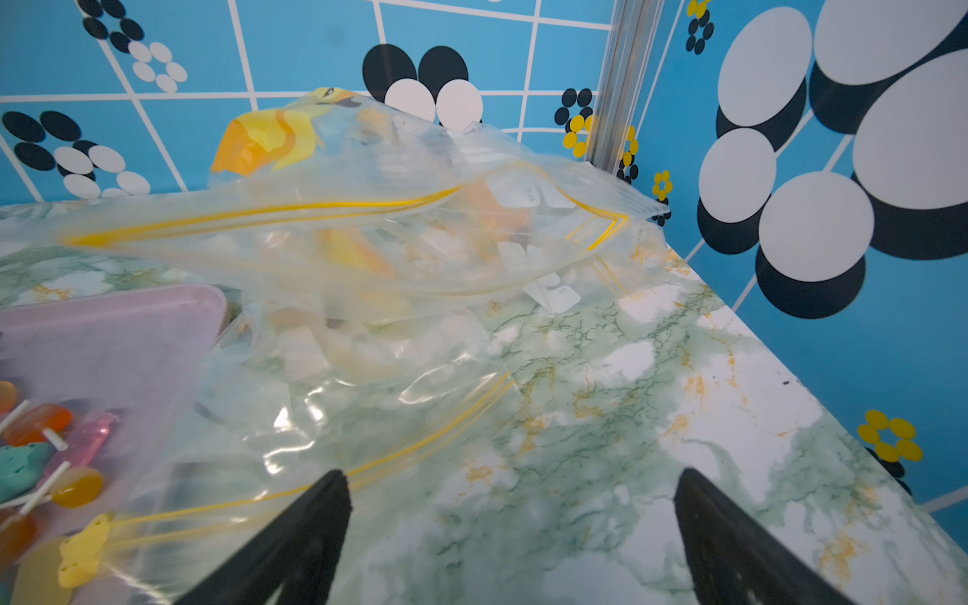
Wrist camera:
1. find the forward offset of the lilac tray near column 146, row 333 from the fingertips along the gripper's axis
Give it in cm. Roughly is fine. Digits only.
12
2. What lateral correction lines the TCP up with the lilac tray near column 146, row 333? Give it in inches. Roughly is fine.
left by 9
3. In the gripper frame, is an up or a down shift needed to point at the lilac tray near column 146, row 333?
down
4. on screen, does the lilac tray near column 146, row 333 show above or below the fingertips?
above
